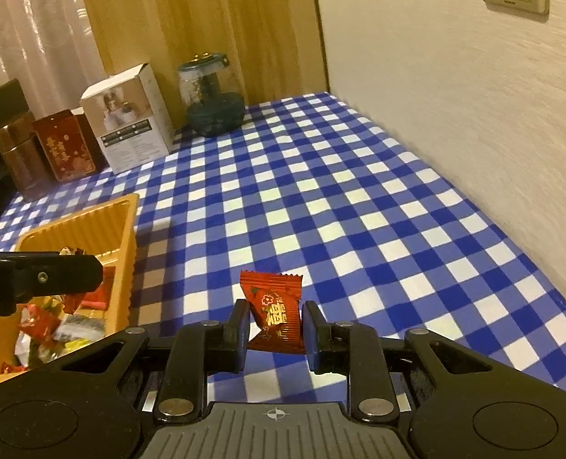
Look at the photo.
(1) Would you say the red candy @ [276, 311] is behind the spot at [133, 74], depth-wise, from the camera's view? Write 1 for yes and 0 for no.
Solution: 0
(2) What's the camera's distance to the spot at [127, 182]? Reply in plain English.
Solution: From the viewpoint of this photo, the spot at [127, 182] is 60.3 centimetres away.
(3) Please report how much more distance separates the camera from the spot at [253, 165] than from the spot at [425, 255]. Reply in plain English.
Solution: The spot at [253, 165] is more remote from the camera than the spot at [425, 255] by 21.7 centimetres.
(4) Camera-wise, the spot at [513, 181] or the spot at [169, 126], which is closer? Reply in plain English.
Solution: In the comparison between the spot at [513, 181] and the spot at [169, 126], the closer to the camera is the spot at [513, 181].
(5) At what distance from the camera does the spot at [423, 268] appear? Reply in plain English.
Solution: The spot at [423, 268] is at a depth of 32.9 centimetres.
